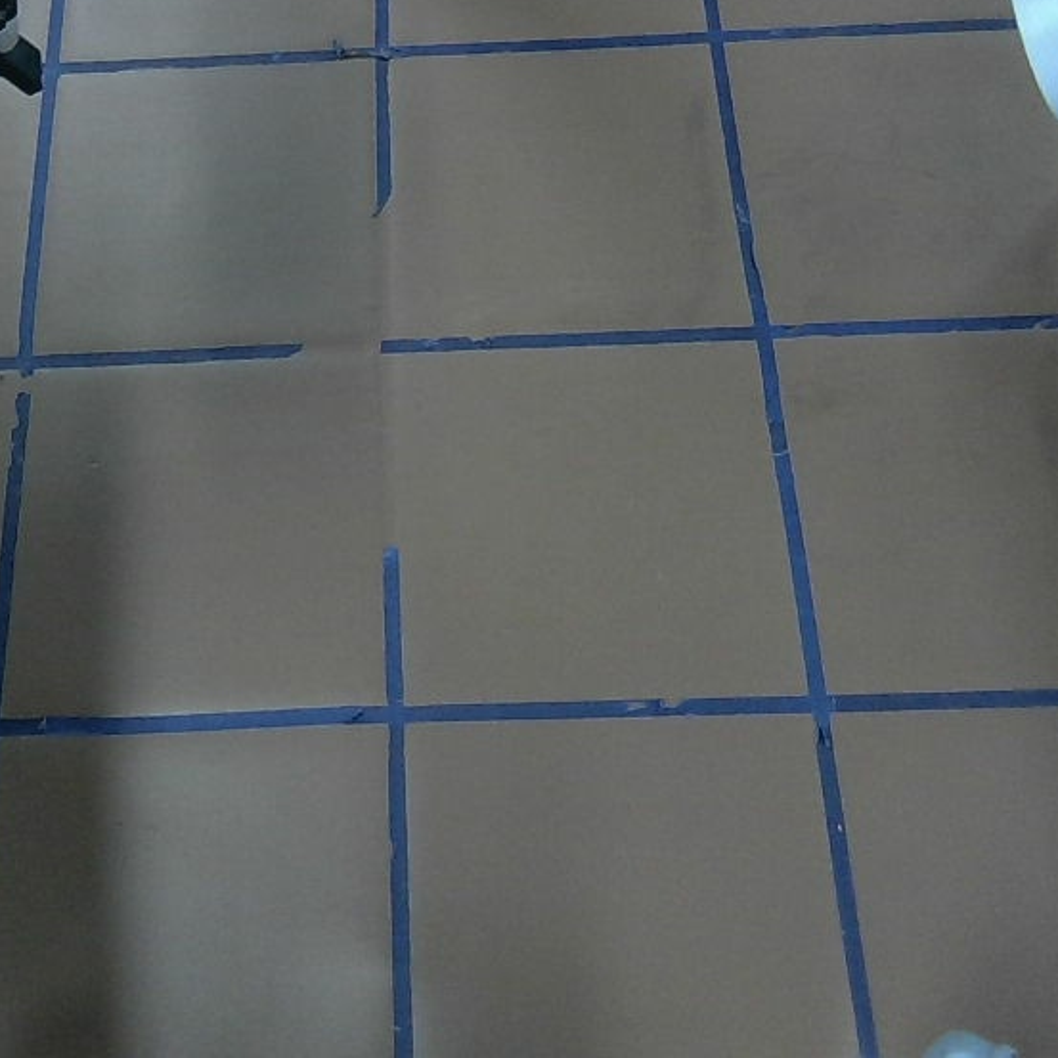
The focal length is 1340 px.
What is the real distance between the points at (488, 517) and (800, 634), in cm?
19.6
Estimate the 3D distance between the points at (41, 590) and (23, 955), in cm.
20.8
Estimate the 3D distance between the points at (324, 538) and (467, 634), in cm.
10.7
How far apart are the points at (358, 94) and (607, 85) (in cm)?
17.8
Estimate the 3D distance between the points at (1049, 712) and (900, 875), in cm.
13.1
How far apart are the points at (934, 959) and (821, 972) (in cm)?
6.2
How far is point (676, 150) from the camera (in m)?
0.938
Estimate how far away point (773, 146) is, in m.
0.934
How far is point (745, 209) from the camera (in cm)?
90.9
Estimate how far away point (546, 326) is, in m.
0.883
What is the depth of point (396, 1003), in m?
0.719
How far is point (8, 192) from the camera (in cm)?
94.9
